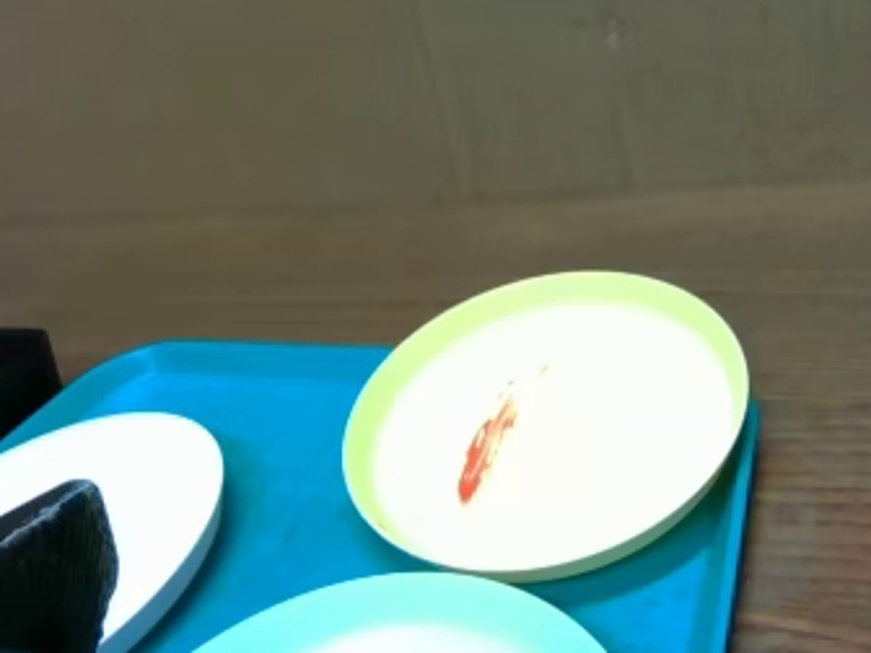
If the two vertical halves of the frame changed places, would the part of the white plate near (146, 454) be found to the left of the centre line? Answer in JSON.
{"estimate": "no"}

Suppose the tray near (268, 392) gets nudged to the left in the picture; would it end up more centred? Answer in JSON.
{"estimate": "no"}

